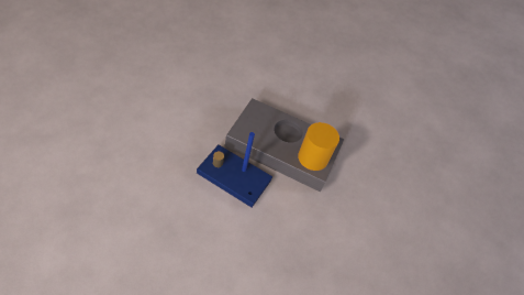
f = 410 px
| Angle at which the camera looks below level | 52 deg |
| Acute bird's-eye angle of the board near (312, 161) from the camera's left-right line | 25 deg |
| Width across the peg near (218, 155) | 11 millimeters |
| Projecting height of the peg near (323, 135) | 39 millimeters |
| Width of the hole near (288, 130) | 32 millimeters |
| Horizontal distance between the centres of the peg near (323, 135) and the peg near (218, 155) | 99 millimeters |
